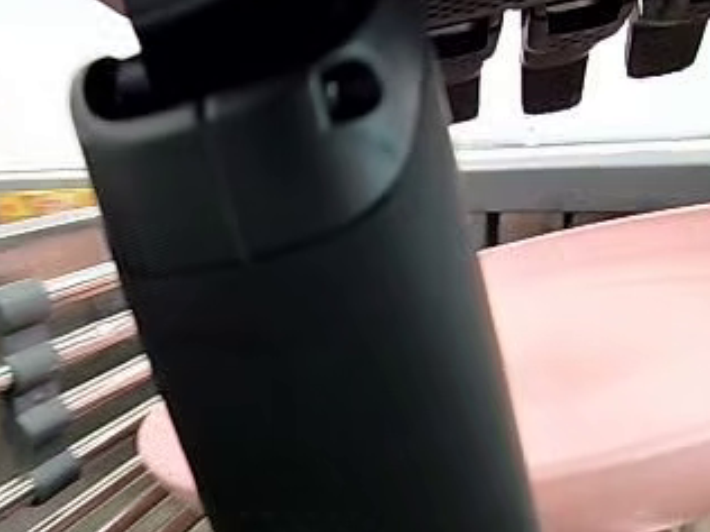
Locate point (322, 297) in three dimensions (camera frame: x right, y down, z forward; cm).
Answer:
(-0.2, 0.2, 5.1)

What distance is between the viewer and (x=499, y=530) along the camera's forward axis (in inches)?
2.21

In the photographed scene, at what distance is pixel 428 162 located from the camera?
0.05m

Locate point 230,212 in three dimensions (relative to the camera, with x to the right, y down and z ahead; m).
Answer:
(-0.009, -0.004, 0.050)

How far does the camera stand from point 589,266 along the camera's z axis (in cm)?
27.0

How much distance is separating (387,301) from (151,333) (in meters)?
0.02

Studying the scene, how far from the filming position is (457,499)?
0.06 m

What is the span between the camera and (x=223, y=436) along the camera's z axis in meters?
0.05

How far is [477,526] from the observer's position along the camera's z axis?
55 millimetres

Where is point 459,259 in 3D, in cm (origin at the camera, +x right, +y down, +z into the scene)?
(0.8, 0.0, 5.4)

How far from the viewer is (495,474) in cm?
5.5

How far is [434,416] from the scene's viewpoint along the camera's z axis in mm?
54

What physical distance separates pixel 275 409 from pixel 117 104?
1.05 inches

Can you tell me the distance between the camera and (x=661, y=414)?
0.17 metres

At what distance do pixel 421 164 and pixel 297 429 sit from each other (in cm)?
2.2
